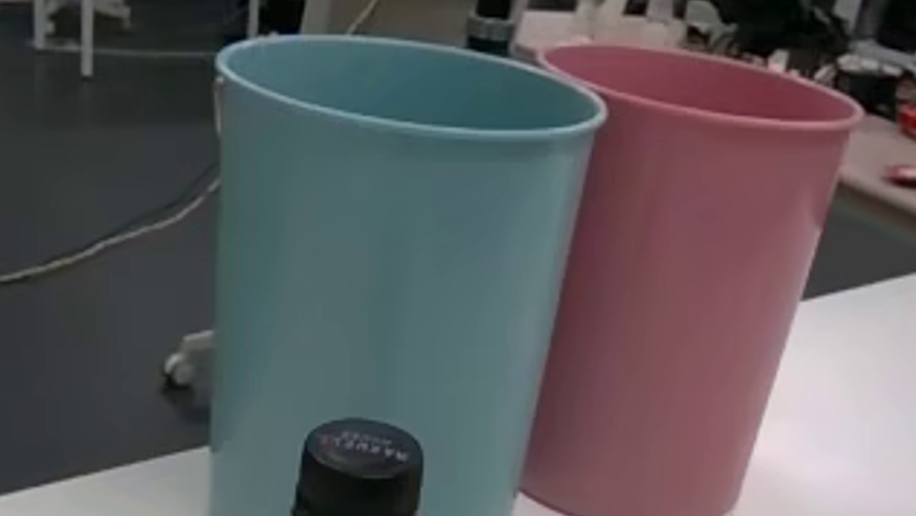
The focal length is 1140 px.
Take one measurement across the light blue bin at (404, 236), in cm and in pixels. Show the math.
True size ≈ 14.2 cm
Opposite edges: (218, 286), (549, 329)
Size in the image = sqrt((549 - 218)^2 + (329 - 286)^2) = 334 px
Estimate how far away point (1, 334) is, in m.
2.586
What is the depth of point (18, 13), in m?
5.653
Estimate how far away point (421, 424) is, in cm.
46.9
